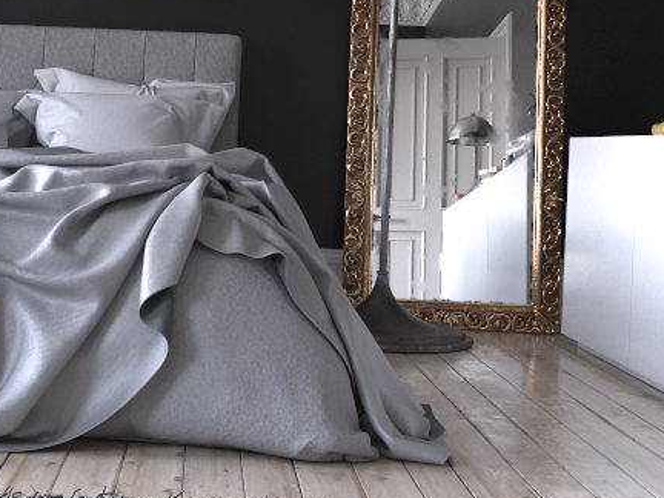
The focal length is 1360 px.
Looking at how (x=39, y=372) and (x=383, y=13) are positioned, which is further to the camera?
(x=383, y=13)

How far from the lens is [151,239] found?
3560 millimetres

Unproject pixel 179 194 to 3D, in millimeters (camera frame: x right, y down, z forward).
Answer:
(-418, -149, 3706)

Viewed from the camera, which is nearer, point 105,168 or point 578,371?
point 105,168

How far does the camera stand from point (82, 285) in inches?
136

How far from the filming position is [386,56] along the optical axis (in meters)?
6.27

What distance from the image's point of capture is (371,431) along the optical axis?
11.9ft

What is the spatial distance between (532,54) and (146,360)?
134 inches

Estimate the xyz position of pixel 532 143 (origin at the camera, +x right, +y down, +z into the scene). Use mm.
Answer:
(912, -485, 6330)

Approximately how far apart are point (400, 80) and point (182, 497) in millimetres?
3532

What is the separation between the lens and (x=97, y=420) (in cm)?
341

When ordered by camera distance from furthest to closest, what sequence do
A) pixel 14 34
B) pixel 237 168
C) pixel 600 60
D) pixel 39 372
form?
1. pixel 600 60
2. pixel 14 34
3. pixel 237 168
4. pixel 39 372

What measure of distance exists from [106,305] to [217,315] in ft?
0.94

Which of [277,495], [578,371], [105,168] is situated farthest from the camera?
[578,371]

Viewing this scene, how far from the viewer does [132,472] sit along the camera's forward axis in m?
3.22

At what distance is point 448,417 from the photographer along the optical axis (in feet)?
13.7

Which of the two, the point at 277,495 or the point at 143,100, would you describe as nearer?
the point at 277,495

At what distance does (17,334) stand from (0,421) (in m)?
0.24

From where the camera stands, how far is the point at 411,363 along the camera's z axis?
17.0 ft

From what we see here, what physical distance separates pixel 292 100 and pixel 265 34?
1.10ft

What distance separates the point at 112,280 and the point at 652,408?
1.95 m

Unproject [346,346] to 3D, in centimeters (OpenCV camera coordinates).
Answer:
(4, 26, 366)

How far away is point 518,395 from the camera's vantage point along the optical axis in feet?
15.1
